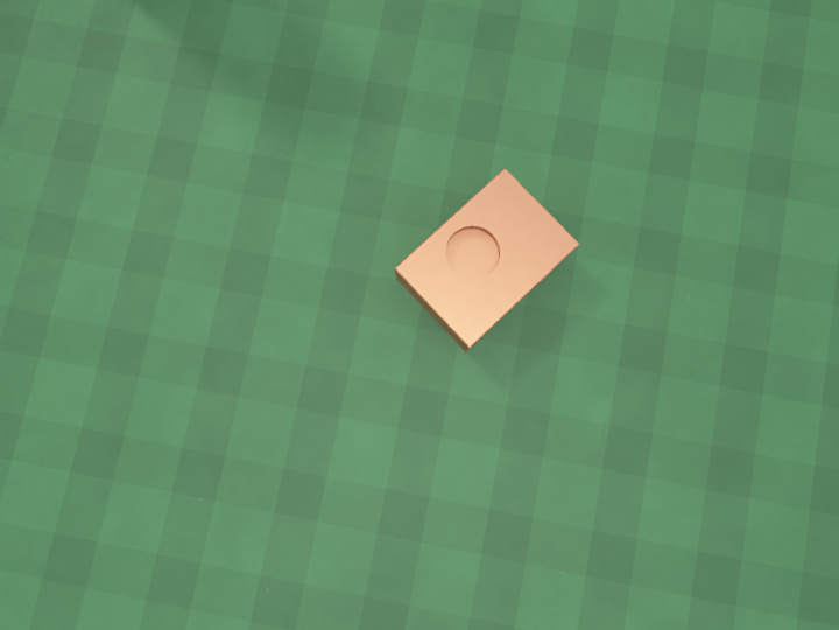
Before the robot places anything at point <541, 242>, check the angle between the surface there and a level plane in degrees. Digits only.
0
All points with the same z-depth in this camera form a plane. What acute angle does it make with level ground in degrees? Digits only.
8
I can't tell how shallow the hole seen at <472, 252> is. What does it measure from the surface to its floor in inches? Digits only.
0.2
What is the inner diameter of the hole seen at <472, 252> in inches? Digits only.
1.0
